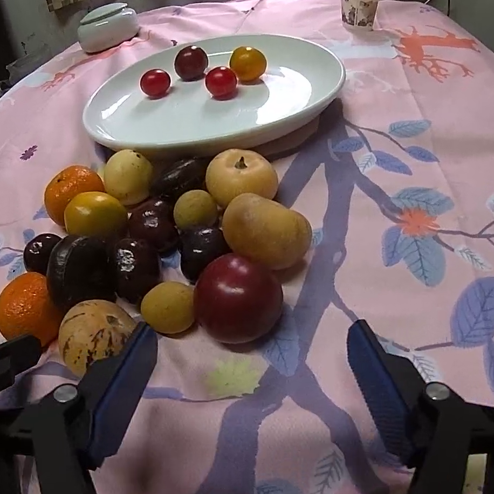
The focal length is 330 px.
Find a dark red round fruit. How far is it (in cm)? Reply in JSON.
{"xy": [237, 293], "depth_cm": 13.8}
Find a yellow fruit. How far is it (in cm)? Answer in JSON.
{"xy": [100, 215], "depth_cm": 18.1}
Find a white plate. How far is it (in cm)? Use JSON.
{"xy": [303, 79], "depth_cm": 31.2}
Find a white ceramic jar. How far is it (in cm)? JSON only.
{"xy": [109, 26], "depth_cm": 52.5}
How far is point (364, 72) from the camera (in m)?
0.33
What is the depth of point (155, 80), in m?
0.31
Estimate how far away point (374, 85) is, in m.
0.31
